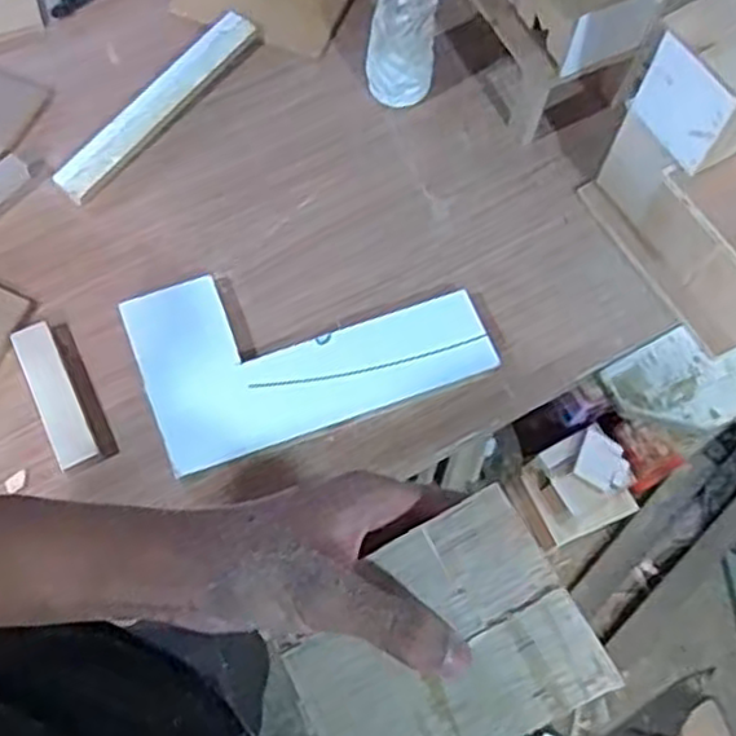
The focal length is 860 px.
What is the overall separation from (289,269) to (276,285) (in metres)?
0.019

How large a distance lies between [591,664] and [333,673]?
0.098 meters

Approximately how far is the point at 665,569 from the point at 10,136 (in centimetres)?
113.5

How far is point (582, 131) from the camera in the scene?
0.841m

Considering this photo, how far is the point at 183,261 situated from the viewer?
0.781 m

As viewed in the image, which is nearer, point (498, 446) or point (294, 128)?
point (294, 128)

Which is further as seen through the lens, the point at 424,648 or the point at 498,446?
the point at 498,446

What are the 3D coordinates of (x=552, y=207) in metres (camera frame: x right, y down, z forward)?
(0.174, -0.151, 0.816)

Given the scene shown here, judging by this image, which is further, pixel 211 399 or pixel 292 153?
pixel 292 153

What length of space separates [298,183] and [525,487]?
0.725 metres

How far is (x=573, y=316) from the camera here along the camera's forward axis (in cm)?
77.4

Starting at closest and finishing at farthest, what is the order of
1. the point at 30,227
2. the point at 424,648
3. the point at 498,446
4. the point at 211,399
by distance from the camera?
the point at 424,648, the point at 211,399, the point at 30,227, the point at 498,446

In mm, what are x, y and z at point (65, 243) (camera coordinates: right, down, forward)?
(-286, -117, 793)

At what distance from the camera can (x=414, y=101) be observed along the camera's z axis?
851 millimetres

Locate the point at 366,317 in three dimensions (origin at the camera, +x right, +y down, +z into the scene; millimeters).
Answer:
(-1, -45, 763)

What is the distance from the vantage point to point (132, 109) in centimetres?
82.2

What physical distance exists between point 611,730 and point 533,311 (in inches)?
33.24

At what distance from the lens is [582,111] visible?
85.5 centimetres

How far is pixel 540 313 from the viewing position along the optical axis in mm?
775

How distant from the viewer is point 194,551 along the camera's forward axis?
33.8 cm

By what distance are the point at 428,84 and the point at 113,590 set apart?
63.8cm

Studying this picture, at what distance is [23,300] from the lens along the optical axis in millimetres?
758

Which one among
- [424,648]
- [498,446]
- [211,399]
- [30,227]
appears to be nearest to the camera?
[424,648]
